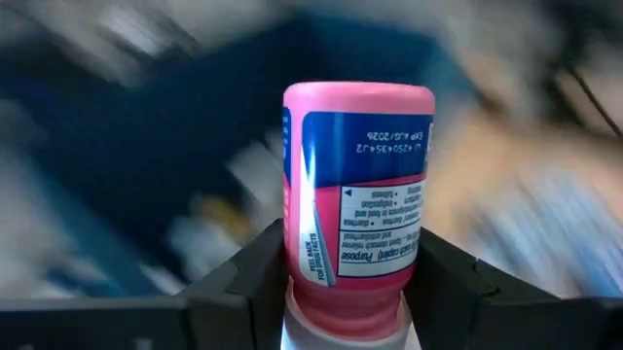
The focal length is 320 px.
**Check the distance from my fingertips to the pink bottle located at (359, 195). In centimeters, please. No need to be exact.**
4

